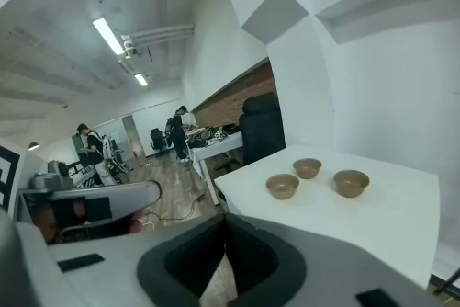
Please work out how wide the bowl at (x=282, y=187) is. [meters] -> Side to side, the width of the bowl at (x=282, y=187) is about 0.107 m.
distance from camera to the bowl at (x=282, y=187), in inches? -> In this image, the depth of the bowl at (x=282, y=187) is roughly 18.5 in.
